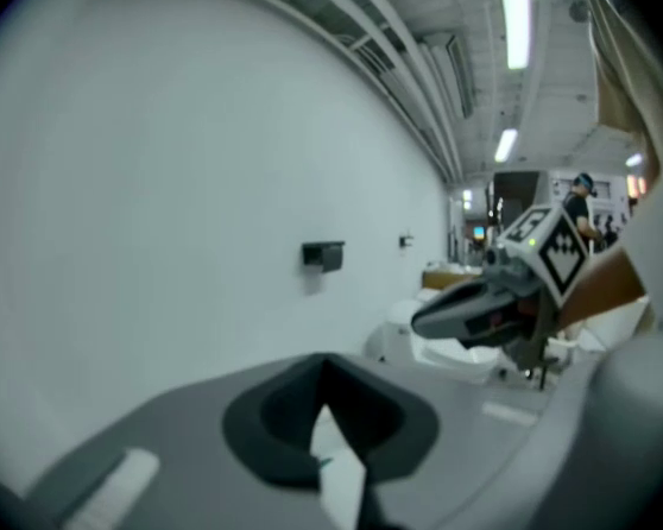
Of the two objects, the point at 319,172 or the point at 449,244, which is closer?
the point at 319,172

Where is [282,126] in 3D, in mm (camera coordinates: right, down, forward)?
(-201, -584, 623)

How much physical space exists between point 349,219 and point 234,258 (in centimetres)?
65.9

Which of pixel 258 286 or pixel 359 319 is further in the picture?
pixel 359 319

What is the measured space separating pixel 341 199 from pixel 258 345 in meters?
0.80

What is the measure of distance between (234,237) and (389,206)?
1.20 m

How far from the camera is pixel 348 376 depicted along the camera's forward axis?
83 millimetres

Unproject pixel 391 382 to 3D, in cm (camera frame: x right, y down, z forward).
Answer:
(2.7, 5.1, 6.8)

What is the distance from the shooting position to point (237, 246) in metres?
0.54

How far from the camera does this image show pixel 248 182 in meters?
0.55

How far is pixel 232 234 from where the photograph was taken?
1.733ft

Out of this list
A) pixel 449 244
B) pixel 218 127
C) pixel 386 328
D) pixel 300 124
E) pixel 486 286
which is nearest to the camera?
pixel 486 286

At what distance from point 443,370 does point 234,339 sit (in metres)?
1.07

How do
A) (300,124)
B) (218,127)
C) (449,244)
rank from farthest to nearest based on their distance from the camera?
(449,244), (300,124), (218,127)

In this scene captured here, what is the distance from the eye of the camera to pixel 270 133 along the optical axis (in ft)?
1.93

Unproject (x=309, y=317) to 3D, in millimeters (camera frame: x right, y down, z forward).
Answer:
(-99, 243, 795)

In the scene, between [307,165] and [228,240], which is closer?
[228,240]

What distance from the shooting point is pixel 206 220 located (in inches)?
18.21

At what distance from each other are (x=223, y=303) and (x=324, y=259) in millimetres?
405

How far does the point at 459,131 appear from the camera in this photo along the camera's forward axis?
6.999 ft

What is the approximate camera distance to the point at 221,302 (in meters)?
0.51

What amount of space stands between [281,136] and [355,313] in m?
1.01

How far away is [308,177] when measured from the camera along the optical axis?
0.75 metres
